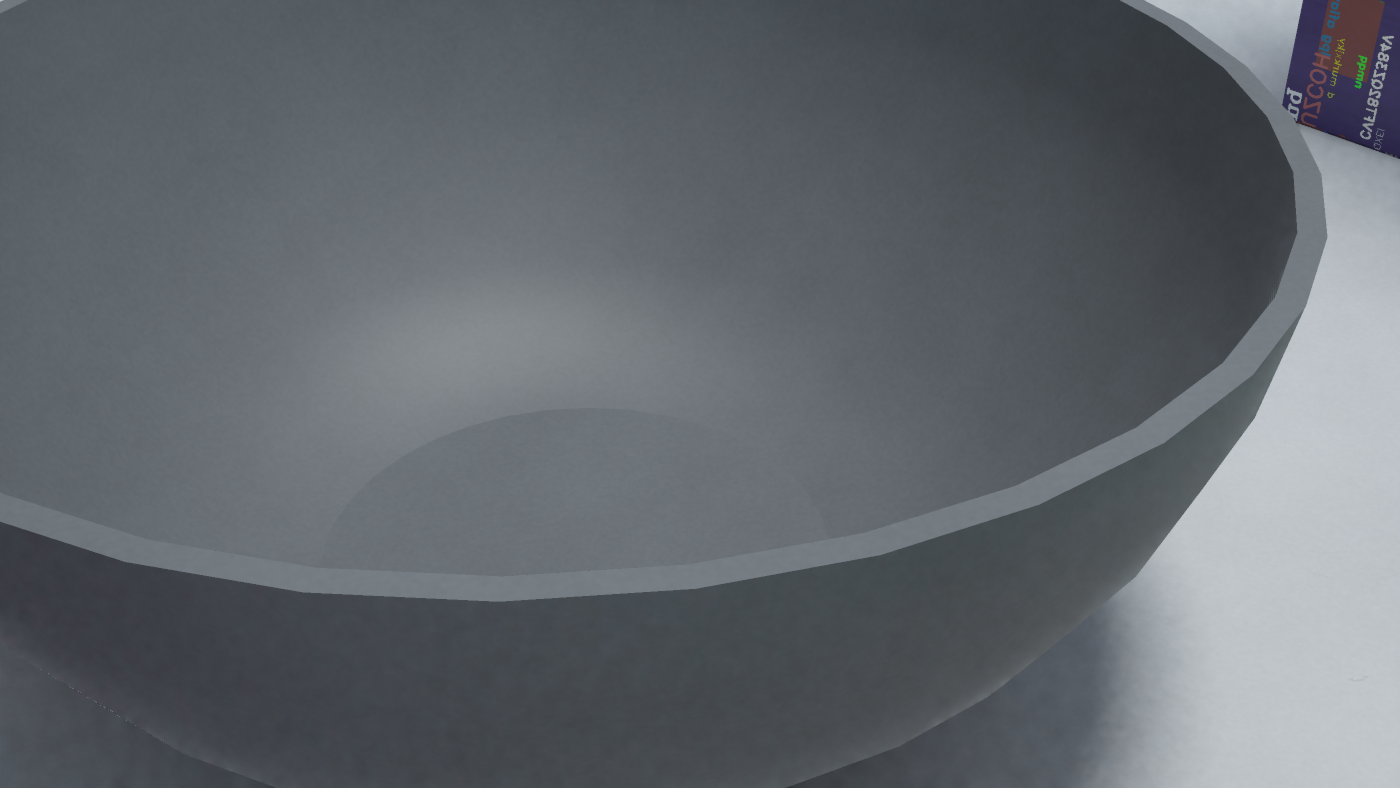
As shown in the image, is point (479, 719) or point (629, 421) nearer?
point (479, 719)

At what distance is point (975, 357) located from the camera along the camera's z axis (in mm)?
252

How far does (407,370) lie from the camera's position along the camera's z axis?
271 mm

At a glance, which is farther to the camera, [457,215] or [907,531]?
[457,215]

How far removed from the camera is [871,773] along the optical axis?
211 mm

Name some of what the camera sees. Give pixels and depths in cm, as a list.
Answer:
- bowl (611, 365): 27.5 cm

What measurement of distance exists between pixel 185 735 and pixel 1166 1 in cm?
33.1

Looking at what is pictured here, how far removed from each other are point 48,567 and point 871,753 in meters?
0.08

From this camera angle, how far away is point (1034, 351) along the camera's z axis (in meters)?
0.24

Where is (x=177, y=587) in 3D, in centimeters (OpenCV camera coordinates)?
(-4.1, 1.5, 13.8)

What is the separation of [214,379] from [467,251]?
47 mm

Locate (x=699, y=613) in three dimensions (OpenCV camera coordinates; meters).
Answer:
(0.000, 0.017, 0.137)

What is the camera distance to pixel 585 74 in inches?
11.15

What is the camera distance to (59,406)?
230mm

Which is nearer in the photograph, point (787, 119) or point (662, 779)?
point (662, 779)

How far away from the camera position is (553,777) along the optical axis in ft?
0.51

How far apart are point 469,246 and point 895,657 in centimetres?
14.8

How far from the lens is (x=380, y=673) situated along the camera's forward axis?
0.14 metres
